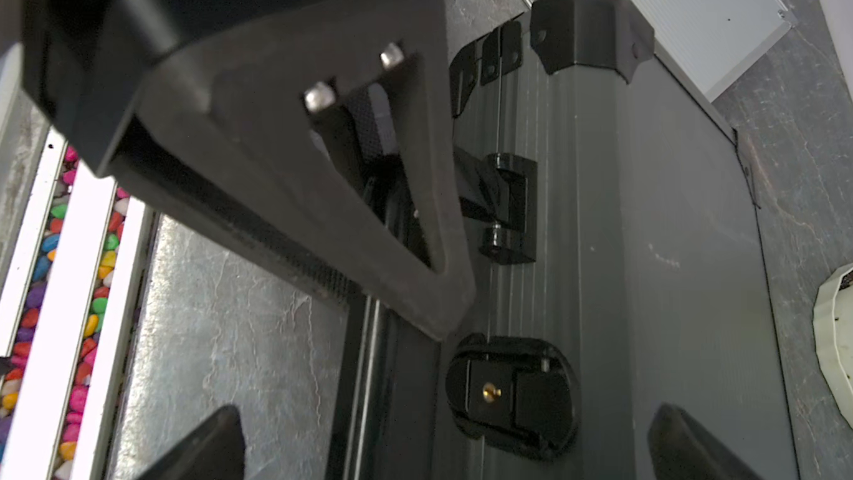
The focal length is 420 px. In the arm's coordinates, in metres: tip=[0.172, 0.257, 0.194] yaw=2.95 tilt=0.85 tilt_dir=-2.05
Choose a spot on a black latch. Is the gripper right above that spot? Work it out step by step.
Black latch: at (510, 378)
Going straight down, the gripper lands at: (356, 383)
Offset right in the picture ~ 0.028 m
Offset up in the picture ~ 0.010 m
Picture right, in the arm's axes = (cos(yaw), sin(yaw)) = (cos(2.95), sin(2.95)) = (-0.982, 0.190)
Picture up, in the arm's axes = (-sin(yaw), cos(yaw)) = (-0.190, -0.982)
Move = offset right * picture right + offset up * picture up = 0.028 * (-0.982, 0.190) + 0.010 * (-0.190, -0.982) = (-0.029, -0.005) m
Target = tip + move = (0.172, 0.257) + (-0.029, -0.005) = (0.143, 0.252) m
Length of the move = sqrt((-0.029)**2 + (-0.005)**2) = 0.029 m
Lined up (within 0.02 m)? 0.029 >= 0.02, so no
